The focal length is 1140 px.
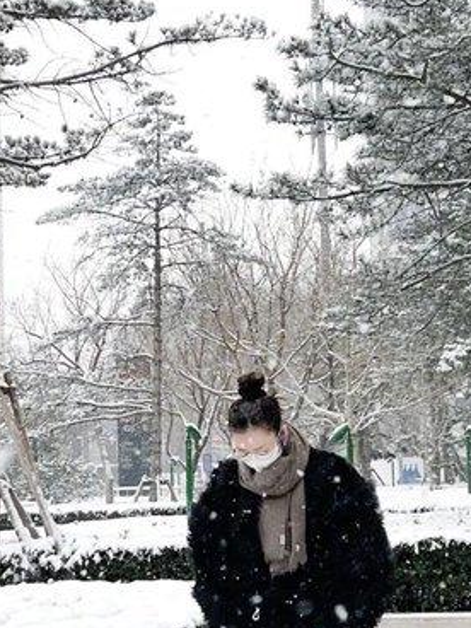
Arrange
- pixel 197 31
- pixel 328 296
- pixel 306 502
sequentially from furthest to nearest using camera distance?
pixel 328 296 → pixel 197 31 → pixel 306 502

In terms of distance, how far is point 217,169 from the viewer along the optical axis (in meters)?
25.5

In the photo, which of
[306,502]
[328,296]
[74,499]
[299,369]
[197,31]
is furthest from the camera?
[74,499]

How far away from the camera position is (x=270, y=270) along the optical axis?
2515cm

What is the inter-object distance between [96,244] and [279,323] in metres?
4.60

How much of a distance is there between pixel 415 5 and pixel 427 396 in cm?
1946

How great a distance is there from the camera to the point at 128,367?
28480 mm

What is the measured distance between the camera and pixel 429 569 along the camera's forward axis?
29.8ft

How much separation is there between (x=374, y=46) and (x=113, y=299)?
19.3 m

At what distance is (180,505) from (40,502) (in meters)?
8.66

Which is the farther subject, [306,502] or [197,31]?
[197,31]

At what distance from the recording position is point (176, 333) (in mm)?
28935

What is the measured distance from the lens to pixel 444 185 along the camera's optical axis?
14.7 m

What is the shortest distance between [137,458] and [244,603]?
37192 millimetres

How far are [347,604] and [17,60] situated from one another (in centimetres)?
1004

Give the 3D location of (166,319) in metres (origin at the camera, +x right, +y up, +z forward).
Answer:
(-1.72, -0.15, 28.27)

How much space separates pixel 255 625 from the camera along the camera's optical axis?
367 cm

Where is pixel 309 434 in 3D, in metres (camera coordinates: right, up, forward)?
(1.93, -3.14, 29.76)

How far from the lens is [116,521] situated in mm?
16850

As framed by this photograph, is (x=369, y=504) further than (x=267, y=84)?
No

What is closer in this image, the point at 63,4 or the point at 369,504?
the point at 369,504

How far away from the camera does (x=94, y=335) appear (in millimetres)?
27514

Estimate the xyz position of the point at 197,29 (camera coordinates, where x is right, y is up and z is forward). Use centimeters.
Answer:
(-40, 290, 1177)
